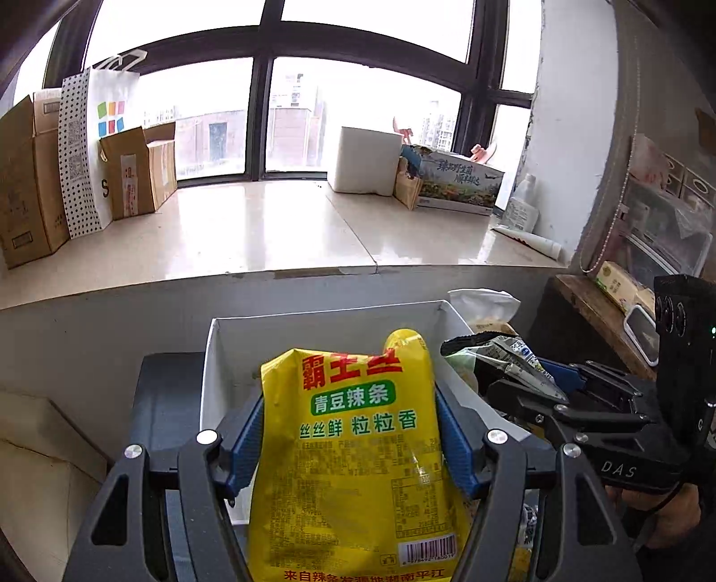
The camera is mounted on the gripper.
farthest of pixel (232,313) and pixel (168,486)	pixel (232,313)
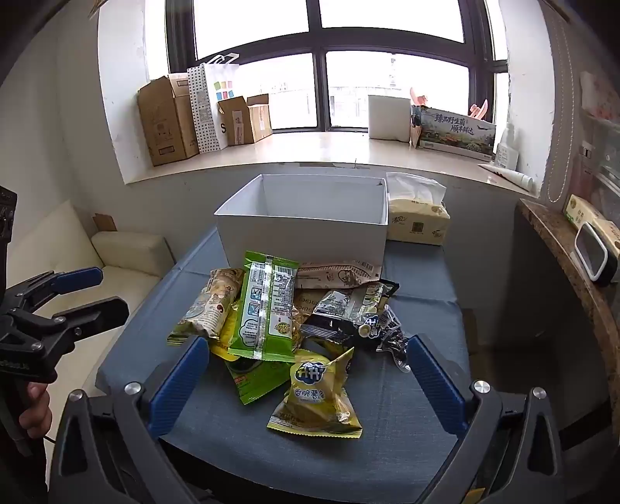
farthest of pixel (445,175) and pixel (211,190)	pixel (211,190)
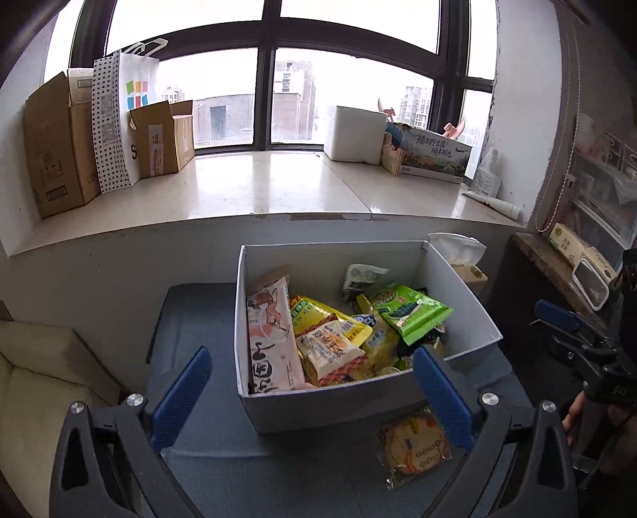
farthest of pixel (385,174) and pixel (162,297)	pixel (385,174)
